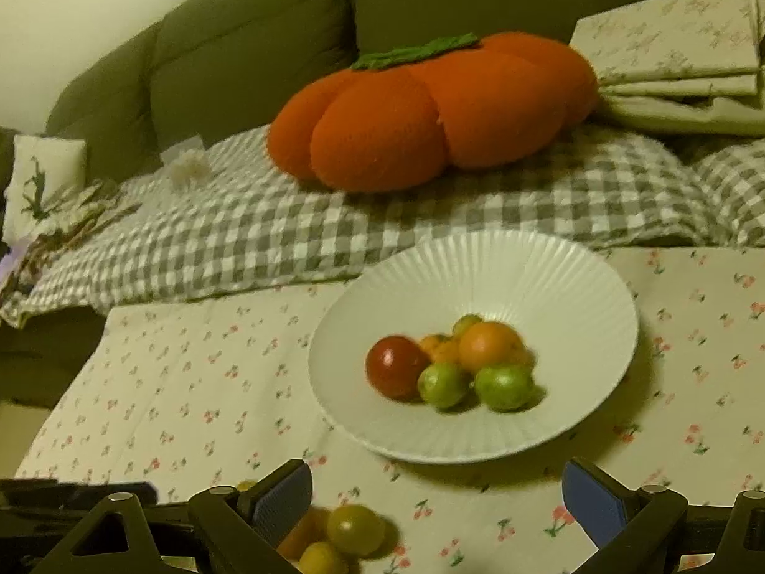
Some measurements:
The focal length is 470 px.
Between the big orange pumpkin cushion near (432, 111) and the red fruit near (396, 366), the tinier object in reality is the red fruit.
The move from the white ribbed plate near (563, 272) to the red fruit near (396, 366) in camera left/right, up/down and forward/back is 4.5 in to the left, 2.6 in down and 1.9 in back.
In this picture, the white ribbed plate near (563, 272) is positioned, with respect to the big orange pumpkin cushion near (432, 111), to the right.
Along the image's vertical axis, the big orange pumpkin cushion near (432, 111) is displaced from the white ribbed plate near (563, 272) in this direction: up.
